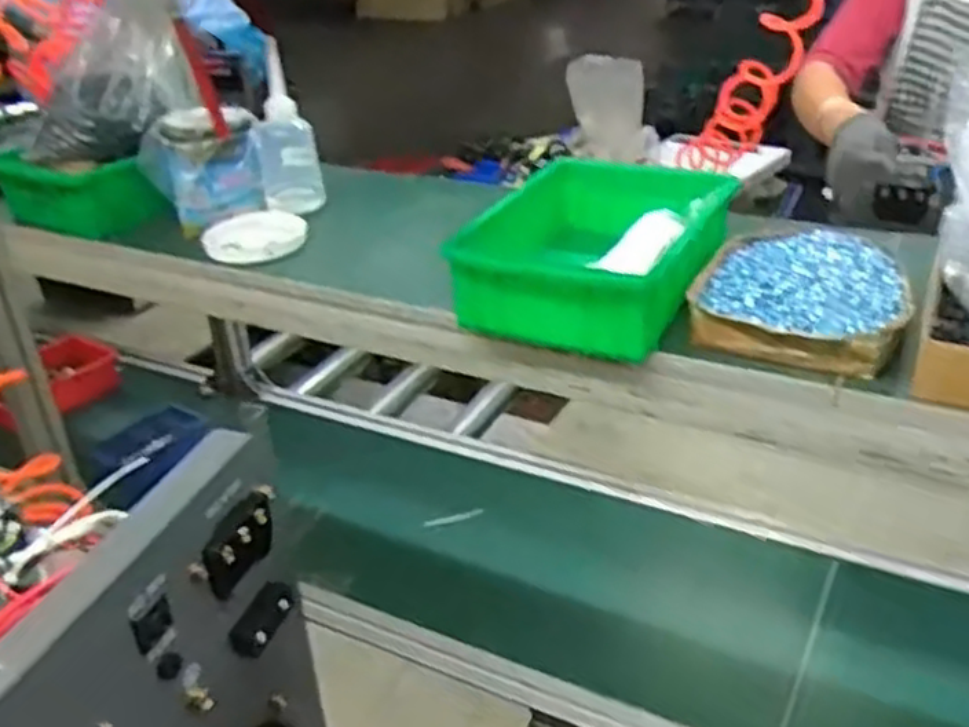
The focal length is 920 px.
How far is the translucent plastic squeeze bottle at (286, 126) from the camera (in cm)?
98.3
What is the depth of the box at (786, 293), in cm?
73.6
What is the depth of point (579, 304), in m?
0.743
